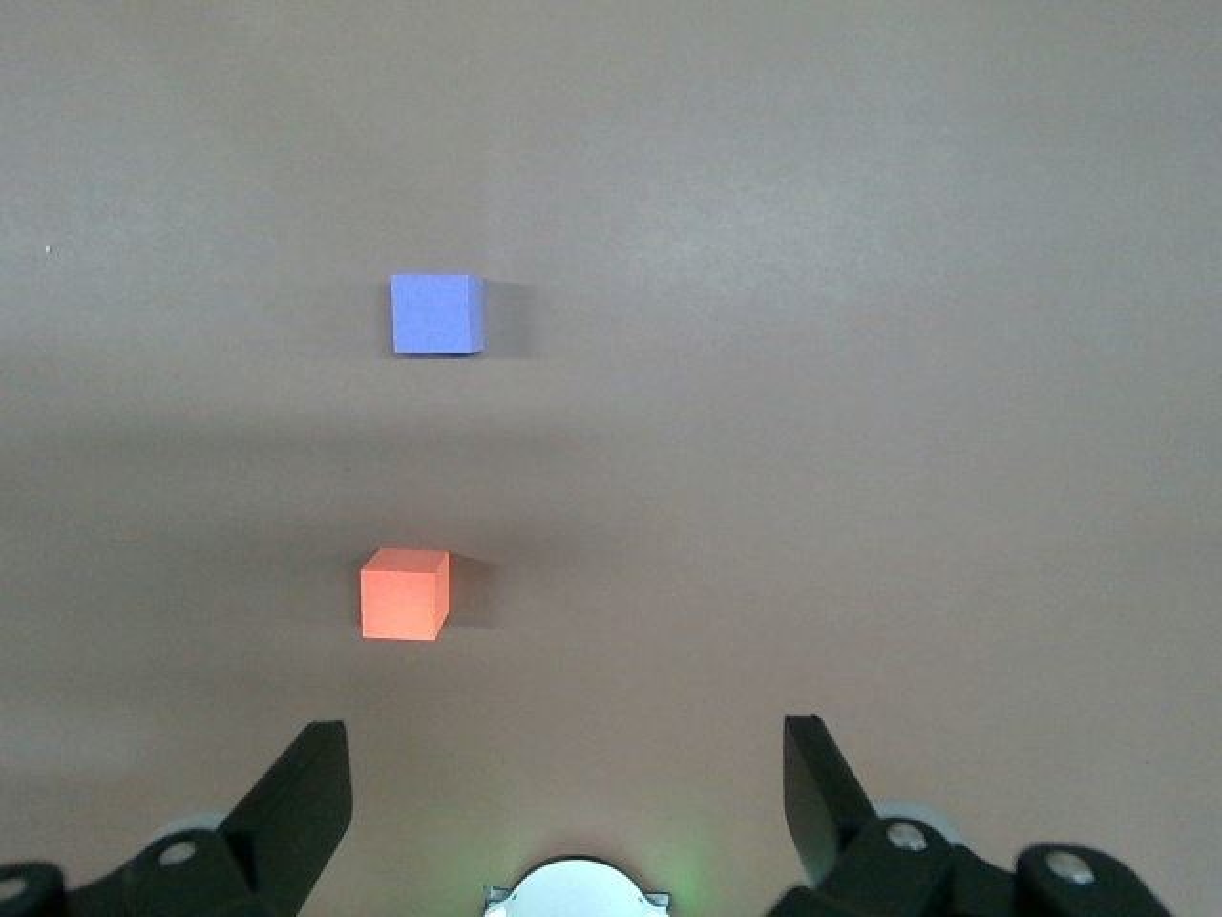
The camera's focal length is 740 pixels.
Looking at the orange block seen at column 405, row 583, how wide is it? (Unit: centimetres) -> 7.0 centimetres
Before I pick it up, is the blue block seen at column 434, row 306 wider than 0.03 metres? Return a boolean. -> true
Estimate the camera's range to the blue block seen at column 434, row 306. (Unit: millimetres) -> 567 millimetres
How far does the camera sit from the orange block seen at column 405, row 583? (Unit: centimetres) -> 61.1 centimetres
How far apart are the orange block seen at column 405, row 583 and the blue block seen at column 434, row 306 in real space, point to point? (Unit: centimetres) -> 22.7 centimetres
